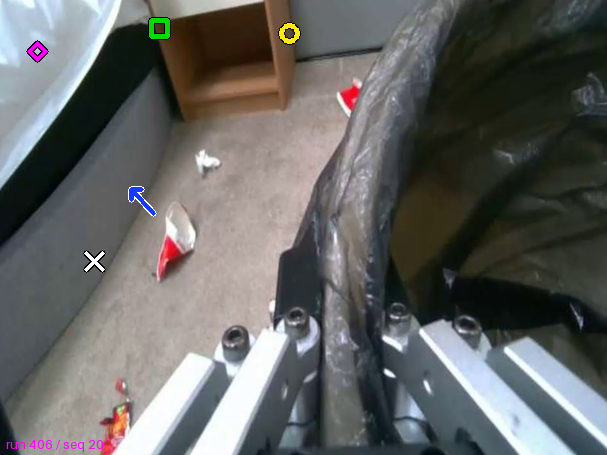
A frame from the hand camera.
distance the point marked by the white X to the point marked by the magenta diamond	354mm.
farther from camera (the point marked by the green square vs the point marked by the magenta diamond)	The point marked by the green square.
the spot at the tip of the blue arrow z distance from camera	891mm.
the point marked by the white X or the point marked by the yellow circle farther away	The point marked by the yellow circle.
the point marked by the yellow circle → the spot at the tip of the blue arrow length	702mm.
